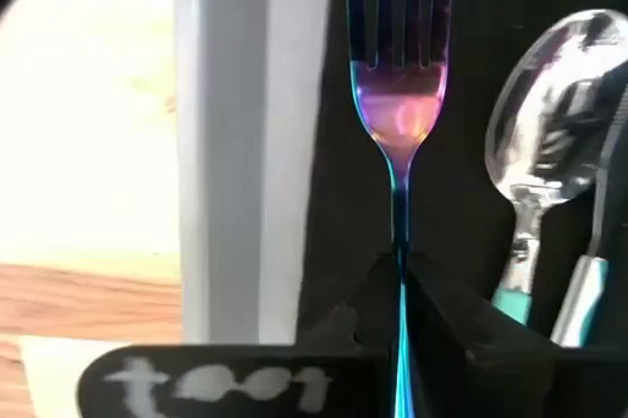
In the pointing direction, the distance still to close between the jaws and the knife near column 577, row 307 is 1.7 cm.
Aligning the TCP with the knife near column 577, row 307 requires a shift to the right.
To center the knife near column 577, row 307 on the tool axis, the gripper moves 6.0 cm right and 2.4 cm down.
